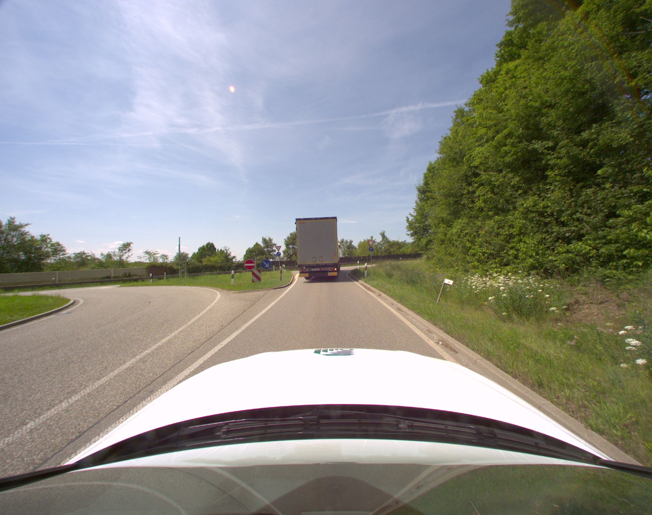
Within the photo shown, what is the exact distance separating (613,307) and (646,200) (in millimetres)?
3871

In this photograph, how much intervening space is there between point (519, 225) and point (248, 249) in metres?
60.5

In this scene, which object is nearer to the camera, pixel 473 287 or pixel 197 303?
pixel 473 287

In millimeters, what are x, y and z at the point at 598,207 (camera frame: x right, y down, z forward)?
(6997, -1241, 6367)

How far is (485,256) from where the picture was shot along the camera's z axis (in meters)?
11.2

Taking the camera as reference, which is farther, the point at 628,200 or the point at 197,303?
the point at 197,303

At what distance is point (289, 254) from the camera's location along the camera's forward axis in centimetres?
6093

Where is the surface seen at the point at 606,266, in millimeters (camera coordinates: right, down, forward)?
(6848, 262, 6059)

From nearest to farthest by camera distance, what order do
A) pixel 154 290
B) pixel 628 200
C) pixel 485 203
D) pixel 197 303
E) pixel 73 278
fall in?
1. pixel 628 200
2. pixel 197 303
3. pixel 485 203
4. pixel 154 290
5. pixel 73 278

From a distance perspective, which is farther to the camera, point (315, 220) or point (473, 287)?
point (315, 220)

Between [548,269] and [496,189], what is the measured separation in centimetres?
421

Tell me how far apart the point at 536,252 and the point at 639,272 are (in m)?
2.75

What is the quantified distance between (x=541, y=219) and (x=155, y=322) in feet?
38.7

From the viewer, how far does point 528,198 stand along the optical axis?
8.55 m

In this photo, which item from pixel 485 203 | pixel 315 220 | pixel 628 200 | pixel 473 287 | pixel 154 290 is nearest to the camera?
pixel 628 200

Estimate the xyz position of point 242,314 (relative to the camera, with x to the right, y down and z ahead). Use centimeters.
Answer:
(-240, 157, 663)

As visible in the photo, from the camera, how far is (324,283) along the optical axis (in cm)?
1449

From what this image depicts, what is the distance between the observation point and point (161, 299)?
36.3ft

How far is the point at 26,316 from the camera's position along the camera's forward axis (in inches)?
300

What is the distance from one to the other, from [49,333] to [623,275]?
1334cm

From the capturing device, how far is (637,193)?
239 inches

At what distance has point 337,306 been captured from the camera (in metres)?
7.42

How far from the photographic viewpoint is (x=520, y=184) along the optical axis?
29.7 feet
